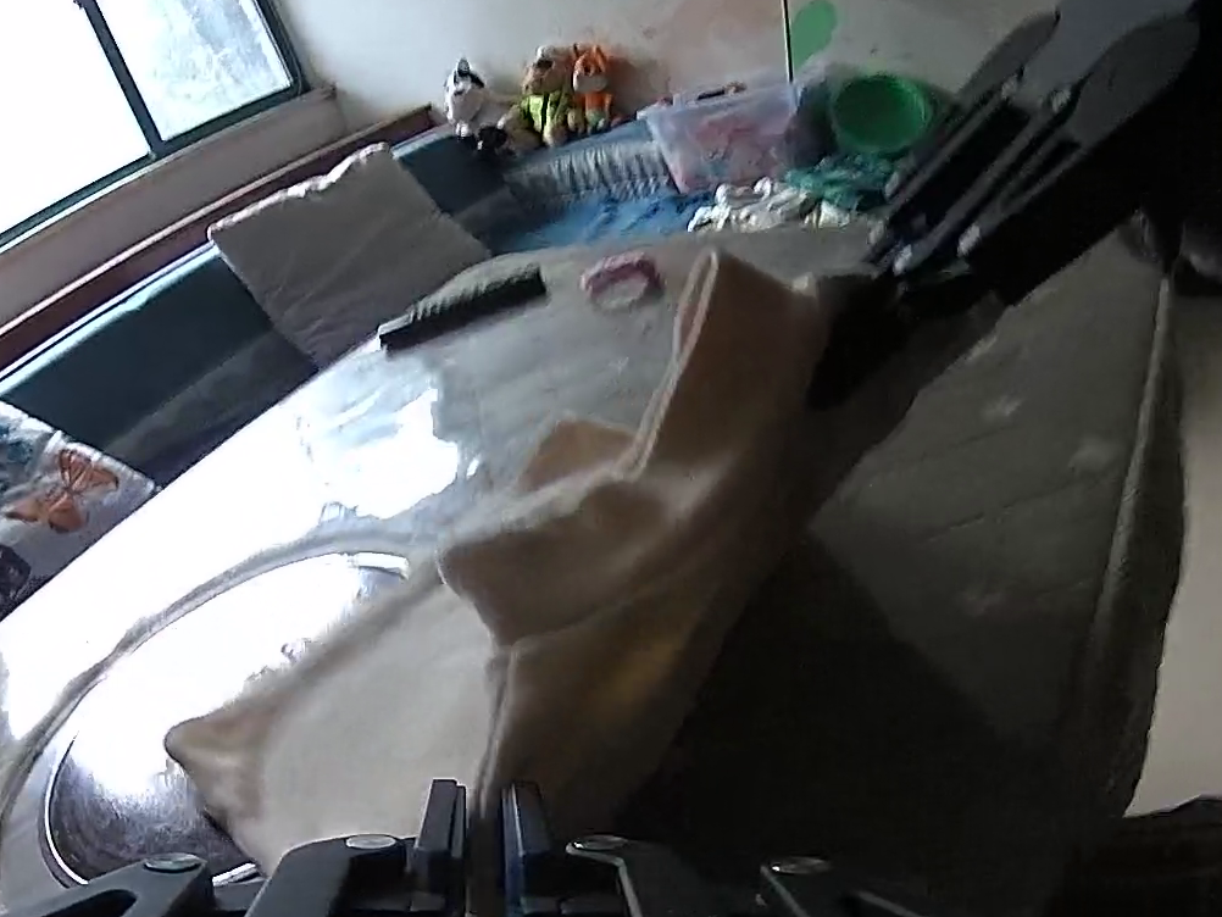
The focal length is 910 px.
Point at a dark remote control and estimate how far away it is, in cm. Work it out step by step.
Pixel: (514, 289)
Opposite edges: (378, 339), (542, 278)
Size in the image = √((542 − 378)² + (339 − 278)²) = 175 px
Actual size ≈ 16.1 cm
Depth = focal length × actual size / size in the image = 910 × 16.1 / 175 = 83.7 cm
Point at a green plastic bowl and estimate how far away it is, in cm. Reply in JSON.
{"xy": [879, 114], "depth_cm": 171.1}
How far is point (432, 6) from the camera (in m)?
2.418
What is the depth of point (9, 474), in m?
1.569
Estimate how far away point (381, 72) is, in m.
2.739
